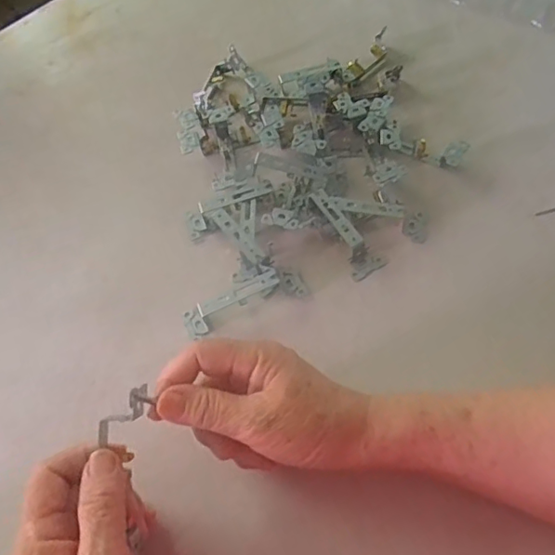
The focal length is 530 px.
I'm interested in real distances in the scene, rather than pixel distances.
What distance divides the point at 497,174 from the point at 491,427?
258 millimetres

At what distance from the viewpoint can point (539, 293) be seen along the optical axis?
0.43 metres

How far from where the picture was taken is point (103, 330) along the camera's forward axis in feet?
1.57

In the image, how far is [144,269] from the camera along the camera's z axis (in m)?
0.50

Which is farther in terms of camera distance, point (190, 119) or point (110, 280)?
point (190, 119)

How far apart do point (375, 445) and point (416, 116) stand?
13.91 inches

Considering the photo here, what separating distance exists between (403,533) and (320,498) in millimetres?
58

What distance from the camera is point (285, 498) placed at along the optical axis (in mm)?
386

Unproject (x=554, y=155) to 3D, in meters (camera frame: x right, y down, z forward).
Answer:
(0.271, -0.119, 0.492)

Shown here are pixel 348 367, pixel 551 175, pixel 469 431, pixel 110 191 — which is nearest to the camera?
pixel 469 431

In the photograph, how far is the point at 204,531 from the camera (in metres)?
0.39

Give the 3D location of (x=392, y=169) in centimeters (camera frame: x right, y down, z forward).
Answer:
(10.8, -10.1, 48.3)

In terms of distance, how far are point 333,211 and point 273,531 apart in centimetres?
25.0

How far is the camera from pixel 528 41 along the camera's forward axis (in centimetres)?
56.6

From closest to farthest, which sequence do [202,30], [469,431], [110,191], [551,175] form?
[469,431] → [551,175] → [110,191] → [202,30]

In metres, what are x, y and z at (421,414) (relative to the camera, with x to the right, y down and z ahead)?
(0.091, 0.084, 0.339)

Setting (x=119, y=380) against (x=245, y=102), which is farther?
(x=245, y=102)

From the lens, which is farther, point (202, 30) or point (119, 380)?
point (202, 30)

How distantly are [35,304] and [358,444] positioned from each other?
317 mm

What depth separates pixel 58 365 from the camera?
46.8 cm

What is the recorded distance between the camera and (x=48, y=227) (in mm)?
532

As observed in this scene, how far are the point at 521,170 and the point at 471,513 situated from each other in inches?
11.79

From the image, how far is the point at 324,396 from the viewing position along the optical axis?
1.120ft
